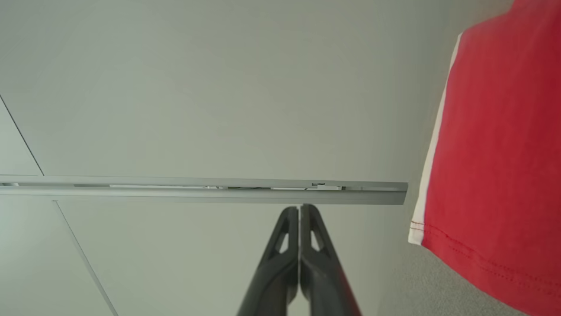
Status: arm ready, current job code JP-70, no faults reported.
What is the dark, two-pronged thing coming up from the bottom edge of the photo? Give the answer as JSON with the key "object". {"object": "gripper"}
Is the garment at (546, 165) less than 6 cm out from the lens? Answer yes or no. no
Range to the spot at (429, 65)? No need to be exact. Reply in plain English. In this image, the depth of the spot at (429, 65) is roughly 63 cm.
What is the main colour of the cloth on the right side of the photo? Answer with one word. Red
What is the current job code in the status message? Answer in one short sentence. The current job code is JP-70.
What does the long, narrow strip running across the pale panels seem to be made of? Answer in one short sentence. It seems to be made of metal.
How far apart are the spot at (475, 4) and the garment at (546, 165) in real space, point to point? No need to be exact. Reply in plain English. The distance from the spot at (475, 4) to the garment at (546, 165) is 25 cm.
